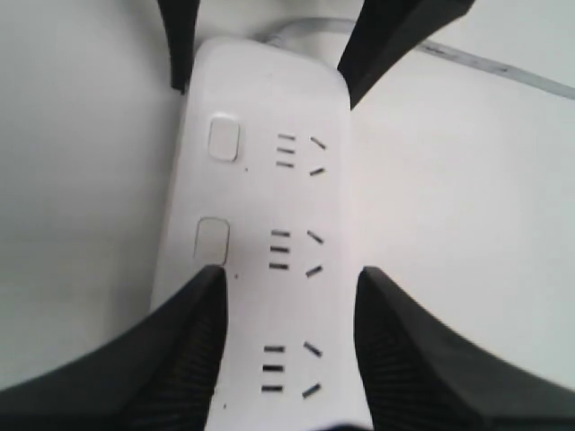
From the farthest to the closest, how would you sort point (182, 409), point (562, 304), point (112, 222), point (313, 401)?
point (562, 304) > point (112, 222) > point (313, 401) > point (182, 409)

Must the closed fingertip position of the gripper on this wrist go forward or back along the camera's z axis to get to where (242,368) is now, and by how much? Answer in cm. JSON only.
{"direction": "forward", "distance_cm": 2.7}

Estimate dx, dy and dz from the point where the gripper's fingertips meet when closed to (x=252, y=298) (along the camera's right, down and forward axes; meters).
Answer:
(-0.014, 0.002, 0.035)

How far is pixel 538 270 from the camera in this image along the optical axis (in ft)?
0.814

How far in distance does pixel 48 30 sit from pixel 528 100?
0.909 ft

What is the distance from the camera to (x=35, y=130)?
17.6 centimetres

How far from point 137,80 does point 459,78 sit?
7.43 inches

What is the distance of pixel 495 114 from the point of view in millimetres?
275

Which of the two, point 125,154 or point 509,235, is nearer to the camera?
point 125,154

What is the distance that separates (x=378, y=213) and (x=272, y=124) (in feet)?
0.251

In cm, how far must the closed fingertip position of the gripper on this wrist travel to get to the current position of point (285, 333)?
3.9

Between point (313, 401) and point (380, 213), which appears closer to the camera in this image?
point (313, 401)

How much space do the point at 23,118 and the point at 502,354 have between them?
24.2 cm

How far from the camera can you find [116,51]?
7.81 inches

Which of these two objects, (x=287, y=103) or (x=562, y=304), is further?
(x=562, y=304)

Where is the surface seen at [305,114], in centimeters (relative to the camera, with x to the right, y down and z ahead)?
(0.8, -3.5, 18.7)

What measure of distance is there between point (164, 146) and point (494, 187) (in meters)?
0.184

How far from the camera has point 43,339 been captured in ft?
0.511

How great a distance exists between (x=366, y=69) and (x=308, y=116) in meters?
0.032

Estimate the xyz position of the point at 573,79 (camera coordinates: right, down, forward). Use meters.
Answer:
(0.201, -0.083, 0.313)

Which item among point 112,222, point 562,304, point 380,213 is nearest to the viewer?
point 112,222

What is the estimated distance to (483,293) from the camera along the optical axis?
0.230m

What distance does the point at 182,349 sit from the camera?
0.075m

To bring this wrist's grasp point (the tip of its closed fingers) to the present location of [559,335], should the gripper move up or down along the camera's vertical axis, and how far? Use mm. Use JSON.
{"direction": "down", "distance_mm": 40}

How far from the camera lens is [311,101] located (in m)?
0.191

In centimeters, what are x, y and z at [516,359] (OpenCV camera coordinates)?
(11.5, 8.2, 22.5)

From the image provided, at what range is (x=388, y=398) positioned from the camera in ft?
0.293
